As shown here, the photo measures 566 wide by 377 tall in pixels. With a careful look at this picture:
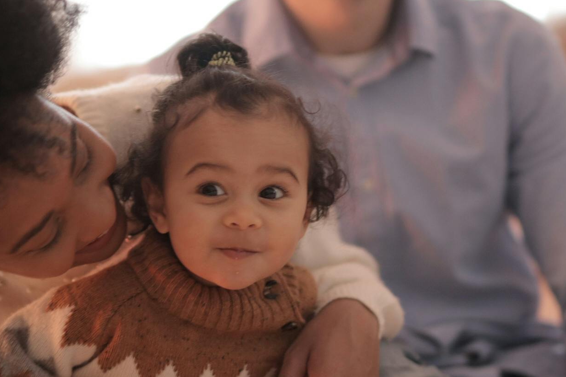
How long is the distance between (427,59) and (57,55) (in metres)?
0.65

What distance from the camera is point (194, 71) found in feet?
3.45

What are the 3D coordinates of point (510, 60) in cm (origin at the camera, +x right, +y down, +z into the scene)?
(30, -17, 145)

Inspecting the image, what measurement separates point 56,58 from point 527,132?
2.34 ft

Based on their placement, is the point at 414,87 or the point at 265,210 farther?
the point at 414,87

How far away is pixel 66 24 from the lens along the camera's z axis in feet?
3.11

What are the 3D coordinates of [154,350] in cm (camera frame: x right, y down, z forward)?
(-11, 14, 95)

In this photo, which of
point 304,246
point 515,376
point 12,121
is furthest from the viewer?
point 515,376

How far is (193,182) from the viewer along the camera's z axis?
93 cm

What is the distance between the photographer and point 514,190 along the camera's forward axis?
4.76ft

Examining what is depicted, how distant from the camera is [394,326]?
1115mm

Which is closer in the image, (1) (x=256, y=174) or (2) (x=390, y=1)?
(1) (x=256, y=174)

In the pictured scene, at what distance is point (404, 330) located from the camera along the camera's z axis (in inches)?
52.3

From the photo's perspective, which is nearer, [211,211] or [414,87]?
[211,211]

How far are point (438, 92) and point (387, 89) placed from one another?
67mm

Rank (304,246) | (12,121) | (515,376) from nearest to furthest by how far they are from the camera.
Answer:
(12,121), (304,246), (515,376)

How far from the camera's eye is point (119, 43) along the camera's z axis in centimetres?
442

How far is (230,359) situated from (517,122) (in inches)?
24.7

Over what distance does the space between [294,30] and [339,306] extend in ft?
1.76

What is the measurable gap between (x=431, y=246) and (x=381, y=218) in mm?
72

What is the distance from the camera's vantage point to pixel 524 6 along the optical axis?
3.98 metres

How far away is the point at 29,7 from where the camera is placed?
90cm

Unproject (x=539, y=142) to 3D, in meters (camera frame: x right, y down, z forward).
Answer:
(0.33, -0.06, 1.42)
